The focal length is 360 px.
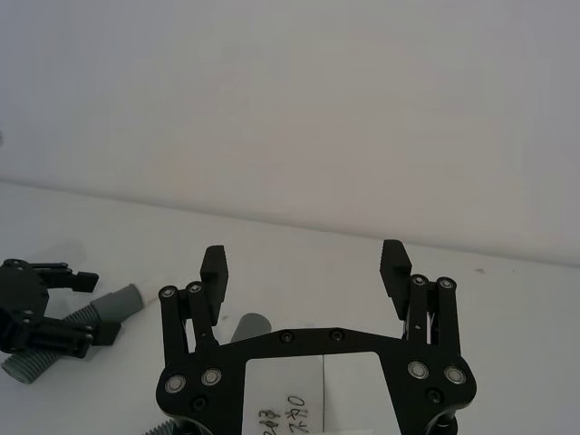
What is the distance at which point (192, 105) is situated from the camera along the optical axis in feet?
1.406

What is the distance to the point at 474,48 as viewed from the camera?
0.340m

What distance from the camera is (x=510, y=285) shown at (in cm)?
39.4

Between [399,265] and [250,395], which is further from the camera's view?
[399,265]

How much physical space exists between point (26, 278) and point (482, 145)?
44.4 cm

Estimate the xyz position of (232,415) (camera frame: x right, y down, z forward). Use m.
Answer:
(-0.016, 0.054, 0.097)

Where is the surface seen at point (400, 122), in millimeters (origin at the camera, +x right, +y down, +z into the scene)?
(118, -103, 387)

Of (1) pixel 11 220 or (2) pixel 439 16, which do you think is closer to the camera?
(2) pixel 439 16

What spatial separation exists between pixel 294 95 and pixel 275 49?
2.02 inches

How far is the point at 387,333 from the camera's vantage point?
331 mm

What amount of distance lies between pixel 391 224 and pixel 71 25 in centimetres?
44.3

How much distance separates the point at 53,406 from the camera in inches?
10.24

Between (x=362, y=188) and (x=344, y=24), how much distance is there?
0.594 ft

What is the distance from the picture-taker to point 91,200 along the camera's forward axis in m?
0.491

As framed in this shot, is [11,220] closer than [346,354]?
No

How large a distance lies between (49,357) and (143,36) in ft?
1.113

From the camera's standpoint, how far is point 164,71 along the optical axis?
41.5cm

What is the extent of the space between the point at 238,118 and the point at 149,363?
278mm

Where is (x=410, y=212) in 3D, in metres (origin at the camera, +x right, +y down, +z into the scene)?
(0.146, -0.006, 0.435)

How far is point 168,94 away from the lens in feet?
1.407

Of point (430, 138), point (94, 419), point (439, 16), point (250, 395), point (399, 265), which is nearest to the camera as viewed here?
point (250, 395)

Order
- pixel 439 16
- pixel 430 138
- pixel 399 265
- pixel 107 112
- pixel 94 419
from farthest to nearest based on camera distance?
pixel 107 112 > pixel 430 138 > pixel 439 16 > pixel 94 419 > pixel 399 265

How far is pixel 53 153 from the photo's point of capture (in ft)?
1.646
